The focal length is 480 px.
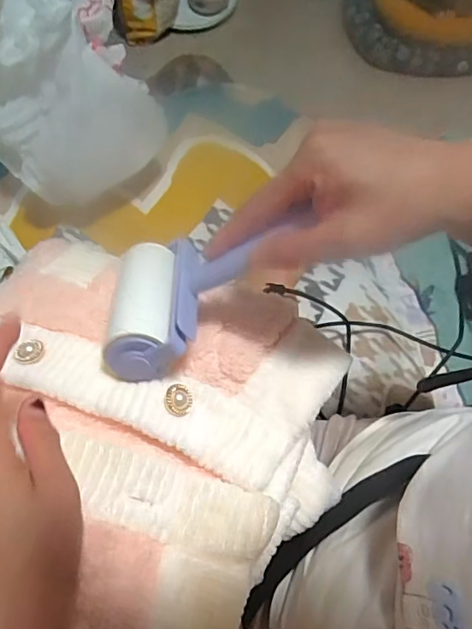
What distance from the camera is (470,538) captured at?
0.807 ft

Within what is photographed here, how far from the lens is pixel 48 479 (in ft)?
0.681

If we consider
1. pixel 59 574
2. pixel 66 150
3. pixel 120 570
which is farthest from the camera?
pixel 66 150

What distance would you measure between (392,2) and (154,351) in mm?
1510

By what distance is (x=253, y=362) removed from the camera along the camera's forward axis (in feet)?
1.123

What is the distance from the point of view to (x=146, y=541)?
271mm

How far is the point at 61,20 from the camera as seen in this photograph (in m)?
0.551

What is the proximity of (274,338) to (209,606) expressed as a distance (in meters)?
0.186

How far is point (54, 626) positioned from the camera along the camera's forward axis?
0.175 metres

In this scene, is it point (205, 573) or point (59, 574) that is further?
point (205, 573)

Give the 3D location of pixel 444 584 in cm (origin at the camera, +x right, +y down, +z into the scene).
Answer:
(10.7, 14.3, 24.6)

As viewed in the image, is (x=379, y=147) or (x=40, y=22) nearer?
(x=379, y=147)

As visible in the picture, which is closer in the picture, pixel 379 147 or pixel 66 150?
pixel 379 147

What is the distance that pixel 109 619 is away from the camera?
24.1 cm

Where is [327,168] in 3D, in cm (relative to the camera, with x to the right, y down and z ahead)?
(4.4, -7.1, 27.6)

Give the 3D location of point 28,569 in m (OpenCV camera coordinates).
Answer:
(-0.088, 0.109, 0.179)

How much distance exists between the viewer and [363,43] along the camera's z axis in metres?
1.589

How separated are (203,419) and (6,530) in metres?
0.158

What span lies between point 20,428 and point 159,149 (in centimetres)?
56.5

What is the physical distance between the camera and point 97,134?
63.0 cm

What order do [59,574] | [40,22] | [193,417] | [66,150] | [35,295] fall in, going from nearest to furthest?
[59,574] < [193,417] < [35,295] < [40,22] < [66,150]

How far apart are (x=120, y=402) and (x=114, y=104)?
0.466 metres

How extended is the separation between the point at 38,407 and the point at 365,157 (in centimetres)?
21.8
